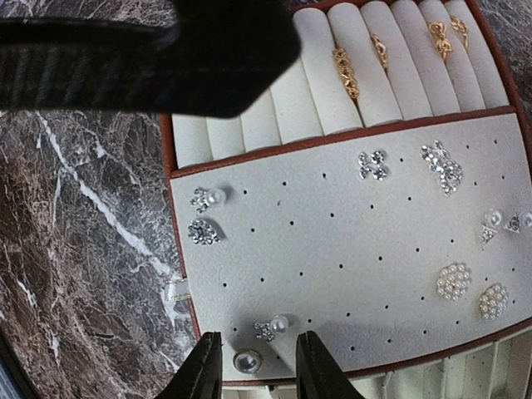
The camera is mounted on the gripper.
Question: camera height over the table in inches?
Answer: 4.9

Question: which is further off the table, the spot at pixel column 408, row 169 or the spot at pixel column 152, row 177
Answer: spot at pixel column 408, row 169

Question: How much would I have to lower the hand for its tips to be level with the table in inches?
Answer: 1.2

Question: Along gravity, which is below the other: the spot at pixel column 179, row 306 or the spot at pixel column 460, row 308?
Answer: spot at pixel column 179, row 306

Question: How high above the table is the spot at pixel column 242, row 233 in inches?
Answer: 1.0

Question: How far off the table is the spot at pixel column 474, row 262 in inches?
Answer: 0.9

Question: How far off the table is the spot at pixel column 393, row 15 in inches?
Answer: 0.8

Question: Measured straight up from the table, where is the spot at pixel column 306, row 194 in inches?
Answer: 0.9

